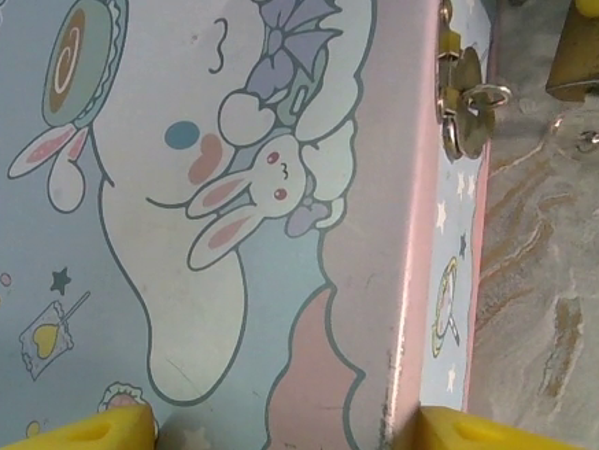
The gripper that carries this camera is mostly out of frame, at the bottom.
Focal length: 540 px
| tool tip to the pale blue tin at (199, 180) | 5cm |
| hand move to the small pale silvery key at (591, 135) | Right 8cm, up 4cm, forward 6cm |
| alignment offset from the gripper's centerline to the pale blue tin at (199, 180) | Left 1cm, up 4cm |
